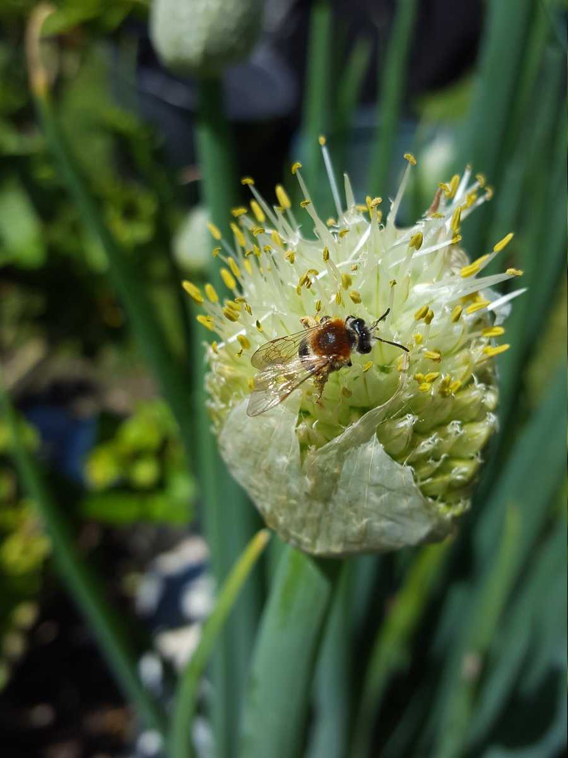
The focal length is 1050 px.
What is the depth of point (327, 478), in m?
0.100
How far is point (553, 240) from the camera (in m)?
0.150
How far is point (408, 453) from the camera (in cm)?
10.3
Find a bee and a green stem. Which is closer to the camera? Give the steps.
Bee: at (309, 357), depth ≈ 10.2 cm
Green stem: at (124, 282), depth ≈ 14.6 cm
Comparison: 10.2 < 14.6
Closer: bee
